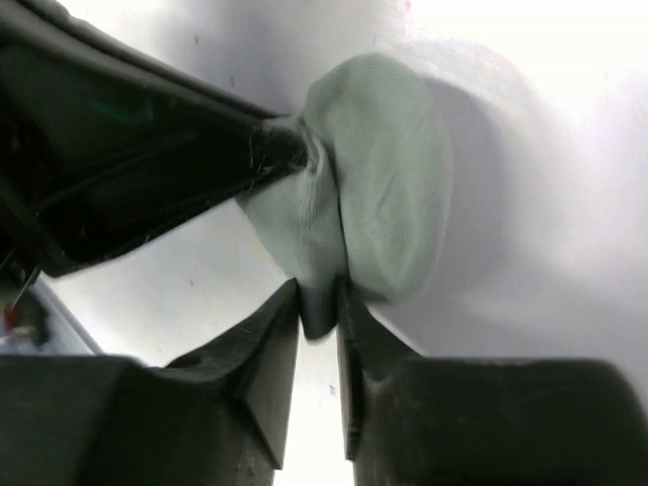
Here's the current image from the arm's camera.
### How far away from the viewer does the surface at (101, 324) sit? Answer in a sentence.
The distance between the camera and the surface at (101, 324) comes out to 32.0 cm.

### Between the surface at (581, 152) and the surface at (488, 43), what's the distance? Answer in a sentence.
The surface at (488, 43) lies at a distance from the surface at (581, 152) of about 3.9 cm.

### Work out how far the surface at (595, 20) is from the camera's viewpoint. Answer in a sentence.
Looking through the camera, the surface at (595, 20) is about 9.5 cm away.

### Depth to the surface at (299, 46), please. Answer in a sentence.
The camera sees the surface at (299, 46) at a depth of 14.2 cm.

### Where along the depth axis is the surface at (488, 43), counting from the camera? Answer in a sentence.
In camera coordinates, the surface at (488, 43) has a depth of 10.9 cm.

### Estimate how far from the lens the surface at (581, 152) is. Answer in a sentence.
Relative to the camera, the surface at (581, 152) sits at a depth of 10.4 cm.

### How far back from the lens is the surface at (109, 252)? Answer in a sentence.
The surface at (109, 252) sits 12.3 cm from the camera.

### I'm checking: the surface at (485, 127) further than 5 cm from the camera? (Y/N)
Y

